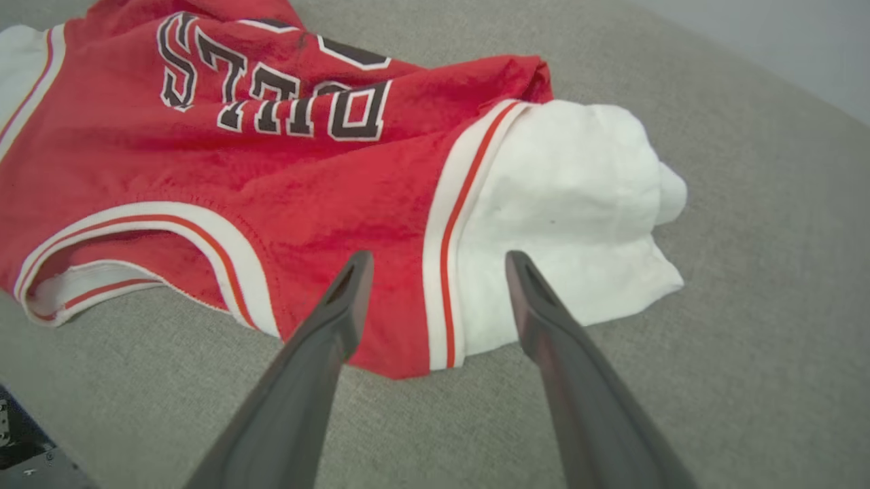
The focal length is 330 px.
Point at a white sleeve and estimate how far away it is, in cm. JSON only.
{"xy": [581, 189], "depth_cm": 14.6}
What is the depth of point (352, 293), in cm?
8.8
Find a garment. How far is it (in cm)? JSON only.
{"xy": [231, 150], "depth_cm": 17.8}
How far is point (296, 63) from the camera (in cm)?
17.2
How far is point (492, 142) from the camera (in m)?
0.149
